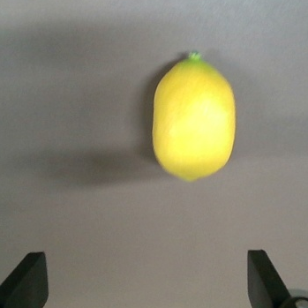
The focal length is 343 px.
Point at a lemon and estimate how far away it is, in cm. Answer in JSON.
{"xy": [194, 117], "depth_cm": 22.4}
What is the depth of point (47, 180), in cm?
29.2
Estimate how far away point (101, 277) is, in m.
0.329
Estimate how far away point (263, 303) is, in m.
0.123
